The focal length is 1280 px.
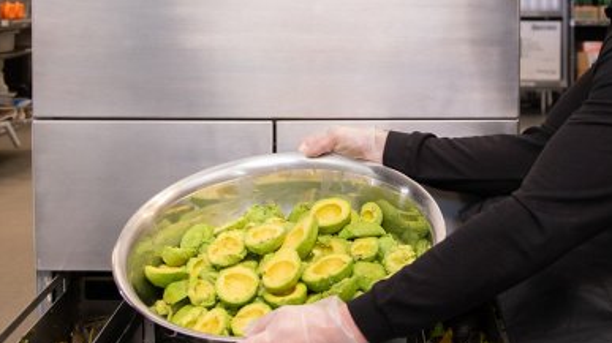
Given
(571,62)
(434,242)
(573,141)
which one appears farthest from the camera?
(571,62)

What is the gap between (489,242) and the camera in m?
1.59

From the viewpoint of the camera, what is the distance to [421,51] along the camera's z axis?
7.18 feet

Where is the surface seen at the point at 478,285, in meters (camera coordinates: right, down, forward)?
(0.22, 0.14, 1.60)

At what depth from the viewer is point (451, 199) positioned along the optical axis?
2.20 meters

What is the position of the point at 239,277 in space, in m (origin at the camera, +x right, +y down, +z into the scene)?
(-0.10, 0.16, 1.89)

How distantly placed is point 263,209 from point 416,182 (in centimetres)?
26

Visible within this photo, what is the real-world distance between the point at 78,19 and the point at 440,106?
643 mm

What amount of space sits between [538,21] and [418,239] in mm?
7371

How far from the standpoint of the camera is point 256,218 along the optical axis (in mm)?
2056

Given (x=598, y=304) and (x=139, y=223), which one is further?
(x=139, y=223)

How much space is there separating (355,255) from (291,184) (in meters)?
0.25

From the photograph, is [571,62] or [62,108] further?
[571,62]

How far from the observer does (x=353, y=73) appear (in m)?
2.21

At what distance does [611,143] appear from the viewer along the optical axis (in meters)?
1.56

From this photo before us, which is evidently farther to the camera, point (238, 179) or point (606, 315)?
point (238, 179)

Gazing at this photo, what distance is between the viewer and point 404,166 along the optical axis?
212cm

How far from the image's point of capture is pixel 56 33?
2.24 metres

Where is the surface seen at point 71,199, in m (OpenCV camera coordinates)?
(-0.41, 0.05, 2.26)

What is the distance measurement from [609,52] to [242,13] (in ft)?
2.56

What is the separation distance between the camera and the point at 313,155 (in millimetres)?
2133

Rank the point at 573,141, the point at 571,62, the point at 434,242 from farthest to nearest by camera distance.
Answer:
the point at 571,62
the point at 434,242
the point at 573,141

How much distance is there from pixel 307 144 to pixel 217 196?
0.57ft
